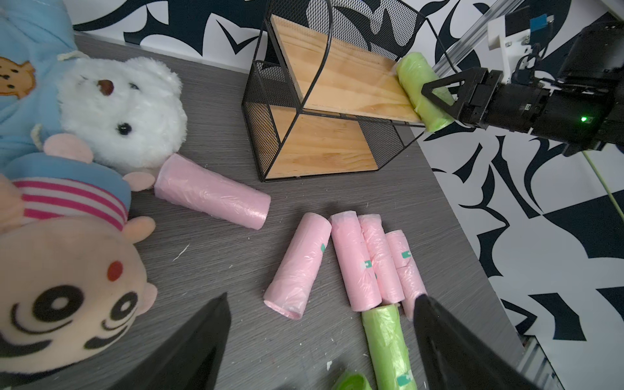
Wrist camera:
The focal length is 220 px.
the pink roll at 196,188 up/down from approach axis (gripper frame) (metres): 0.035 down
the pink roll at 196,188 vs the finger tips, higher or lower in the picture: higher
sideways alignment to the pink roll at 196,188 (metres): 0.151 left
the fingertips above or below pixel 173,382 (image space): above
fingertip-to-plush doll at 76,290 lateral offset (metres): 0.170 left
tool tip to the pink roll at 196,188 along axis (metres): 0.178
